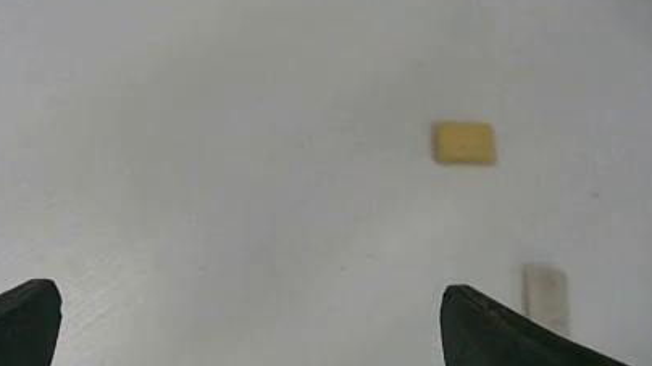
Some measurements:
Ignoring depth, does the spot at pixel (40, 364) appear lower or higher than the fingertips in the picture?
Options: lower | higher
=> lower
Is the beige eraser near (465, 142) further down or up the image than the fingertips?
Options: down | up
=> up
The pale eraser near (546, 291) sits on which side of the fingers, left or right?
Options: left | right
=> right
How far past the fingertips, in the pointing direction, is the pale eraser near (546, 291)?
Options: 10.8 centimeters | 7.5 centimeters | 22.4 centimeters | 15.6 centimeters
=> 10.8 centimeters
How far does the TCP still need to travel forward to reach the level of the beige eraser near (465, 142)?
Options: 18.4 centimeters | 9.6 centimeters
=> 18.4 centimeters
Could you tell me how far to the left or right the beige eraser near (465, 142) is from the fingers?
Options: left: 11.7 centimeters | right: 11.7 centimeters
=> right: 11.7 centimeters
